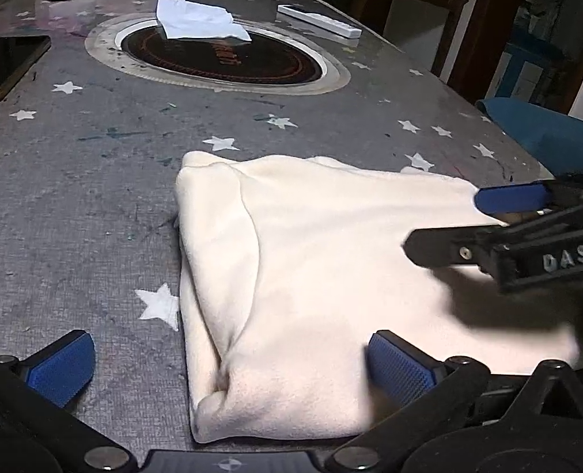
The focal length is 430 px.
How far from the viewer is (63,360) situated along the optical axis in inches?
4.13

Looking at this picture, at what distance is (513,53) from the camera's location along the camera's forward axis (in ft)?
8.22

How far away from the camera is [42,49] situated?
13.54 inches

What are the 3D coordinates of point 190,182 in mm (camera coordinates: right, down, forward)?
(-45, -24, 187)

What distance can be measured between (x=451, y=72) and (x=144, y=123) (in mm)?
2490

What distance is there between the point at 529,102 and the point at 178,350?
11.709ft

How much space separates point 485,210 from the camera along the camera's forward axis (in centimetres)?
27.5

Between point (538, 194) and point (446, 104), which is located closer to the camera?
point (538, 194)

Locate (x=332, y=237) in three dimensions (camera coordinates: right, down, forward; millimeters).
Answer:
(18, 0, 186)

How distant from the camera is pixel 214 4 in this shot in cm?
64.7

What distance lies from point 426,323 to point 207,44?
0.43 meters

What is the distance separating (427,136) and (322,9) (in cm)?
59.6

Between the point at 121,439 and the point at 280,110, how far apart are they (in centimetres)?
28.5

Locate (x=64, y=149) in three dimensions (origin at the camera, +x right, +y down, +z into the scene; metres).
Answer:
(-0.139, -0.055, 0.235)

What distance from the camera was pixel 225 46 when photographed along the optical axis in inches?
18.58

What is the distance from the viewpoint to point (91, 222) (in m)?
0.19

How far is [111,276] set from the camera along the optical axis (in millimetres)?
173

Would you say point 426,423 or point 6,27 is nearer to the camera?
point 426,423

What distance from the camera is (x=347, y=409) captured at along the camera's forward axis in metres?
0.13

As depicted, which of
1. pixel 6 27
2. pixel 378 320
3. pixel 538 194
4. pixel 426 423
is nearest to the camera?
pixel 426 423

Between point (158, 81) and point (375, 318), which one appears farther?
point (158, 81)

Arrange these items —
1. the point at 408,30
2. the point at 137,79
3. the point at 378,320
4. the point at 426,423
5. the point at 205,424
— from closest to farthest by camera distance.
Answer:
the point at 426,423
the point at 205,424
the point at 378,320
the point at 137,79
the point at 408,30

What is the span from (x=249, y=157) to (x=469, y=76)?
247.2 centimetres
